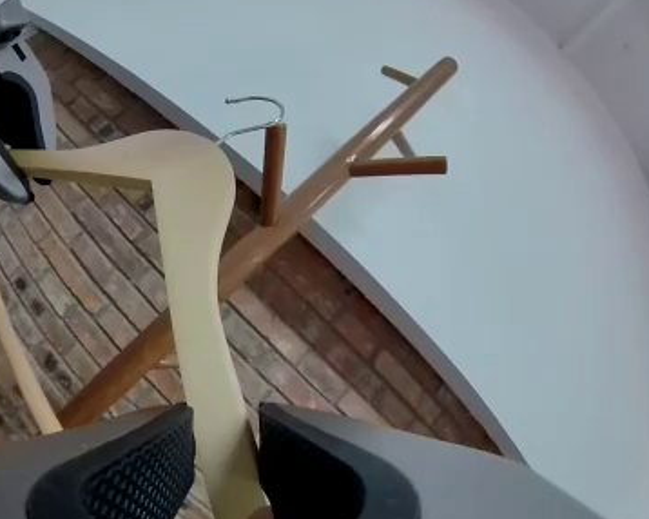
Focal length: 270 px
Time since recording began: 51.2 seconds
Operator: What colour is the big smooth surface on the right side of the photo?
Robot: White with a bluish tint
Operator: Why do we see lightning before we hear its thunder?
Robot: Light travels much faster than sound, so the flash reaches us first.
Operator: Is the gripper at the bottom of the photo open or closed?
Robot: It is closed around the thing it is holding.
Operator: How far into the scene is the spot at 156,120, counting from the camera?
Robot: 54.2 centimeters.
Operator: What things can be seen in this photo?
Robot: There is a cream hanger with a metal hook, a wooden coat stand with pegs, a brick-patterned floor, a large smooth surface and grey and black gripper fingers.
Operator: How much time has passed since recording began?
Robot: 51.2 seconds
Operator: Estimate the real-world distance between the rack at 329,176 and the spot at 245,447.
Robot: 24.2 centimeters.
